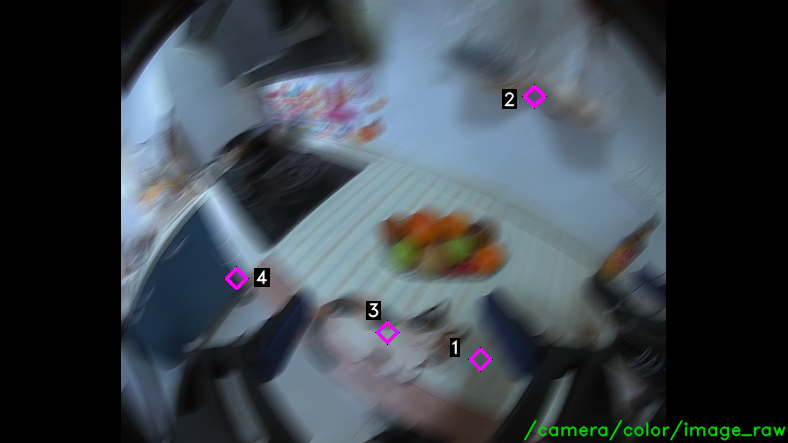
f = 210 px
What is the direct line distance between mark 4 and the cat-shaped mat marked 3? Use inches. Roughly 51.5 in
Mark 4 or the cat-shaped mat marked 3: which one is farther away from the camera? Mark 4
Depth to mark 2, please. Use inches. Roughly 11.5 in
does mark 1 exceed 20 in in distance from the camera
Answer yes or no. No
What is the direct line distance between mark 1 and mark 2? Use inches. Roughly 21.0 in
